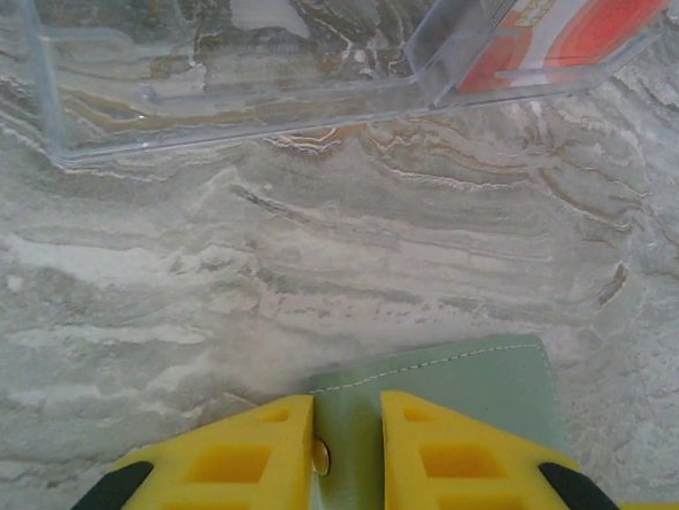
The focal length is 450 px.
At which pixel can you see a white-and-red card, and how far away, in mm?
[585, 18], 138 mm

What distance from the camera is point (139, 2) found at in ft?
0.332

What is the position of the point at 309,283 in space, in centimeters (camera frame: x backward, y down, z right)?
(-10.6, 0.7, -0.7)

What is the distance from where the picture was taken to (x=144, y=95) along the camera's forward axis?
0.097 meters

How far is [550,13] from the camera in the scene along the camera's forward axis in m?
0.127

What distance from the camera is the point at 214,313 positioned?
9.4 centimetres

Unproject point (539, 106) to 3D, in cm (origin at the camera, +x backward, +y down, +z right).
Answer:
(-16.3, -5.4, 7.3)

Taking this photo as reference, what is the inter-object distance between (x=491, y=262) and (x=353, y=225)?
0.155 ft

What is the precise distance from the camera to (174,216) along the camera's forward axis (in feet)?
0.310

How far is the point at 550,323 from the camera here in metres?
0.141

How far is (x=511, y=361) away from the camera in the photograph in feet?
0.418

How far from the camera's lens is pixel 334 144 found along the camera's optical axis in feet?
0.386

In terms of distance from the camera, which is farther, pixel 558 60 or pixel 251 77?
pixel 558 60

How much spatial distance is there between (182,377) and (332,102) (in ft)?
0.255

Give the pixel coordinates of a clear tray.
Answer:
[229, 136]

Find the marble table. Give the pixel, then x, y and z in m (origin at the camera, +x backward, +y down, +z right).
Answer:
(137, 306), at (-0.087, 0.010, -0.039)

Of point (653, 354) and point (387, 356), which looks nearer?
point (387, 356)

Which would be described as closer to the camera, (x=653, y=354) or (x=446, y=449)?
(x=446, y=449)

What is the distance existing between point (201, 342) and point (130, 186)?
3.5cm

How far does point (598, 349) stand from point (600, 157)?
76 millimetres
